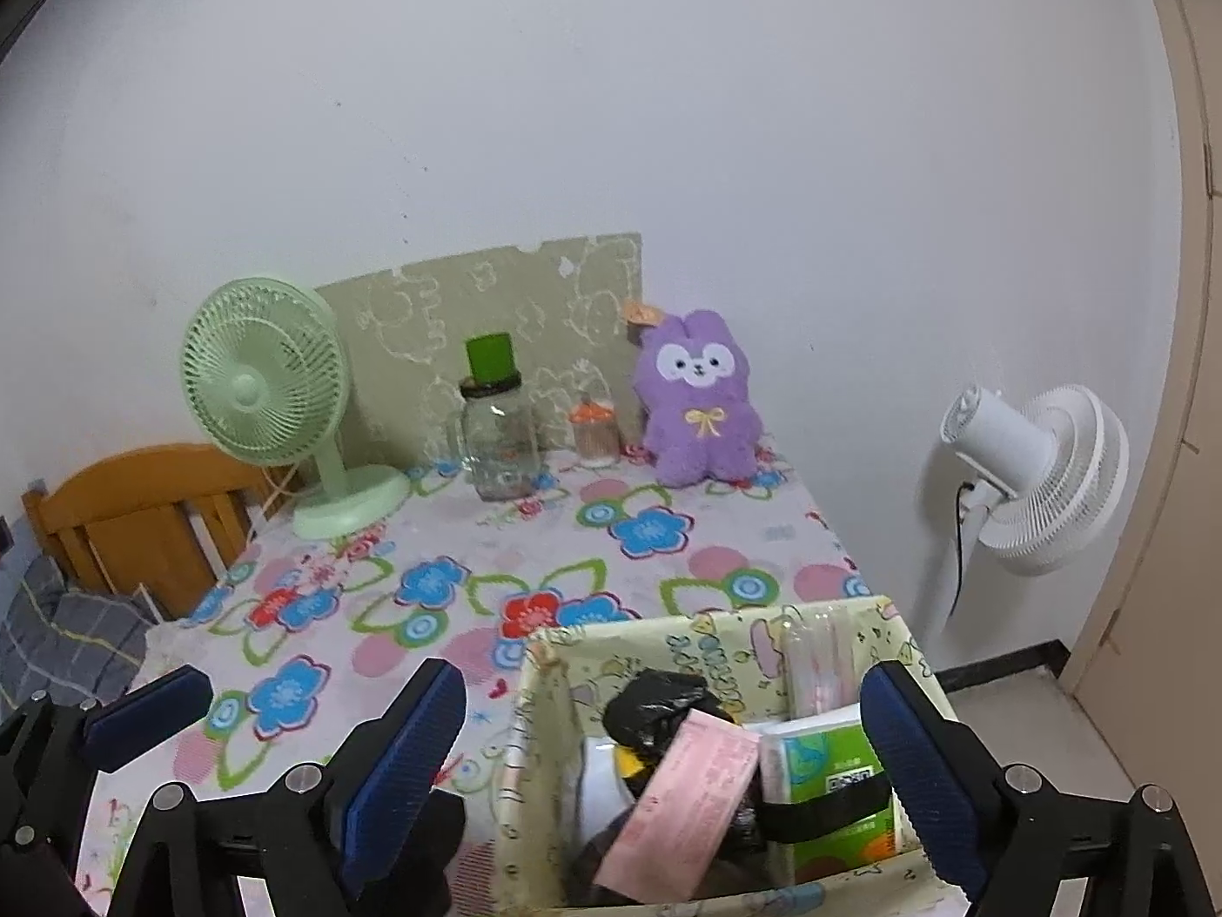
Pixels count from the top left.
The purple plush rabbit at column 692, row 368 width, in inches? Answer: 4.7 in
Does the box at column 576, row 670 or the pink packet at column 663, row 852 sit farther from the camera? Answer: The box
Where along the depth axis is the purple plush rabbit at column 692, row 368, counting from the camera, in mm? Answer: 596 mm
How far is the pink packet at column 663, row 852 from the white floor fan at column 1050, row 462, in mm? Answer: 681 mm
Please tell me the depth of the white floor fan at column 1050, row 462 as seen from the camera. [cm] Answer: 57.7 cm
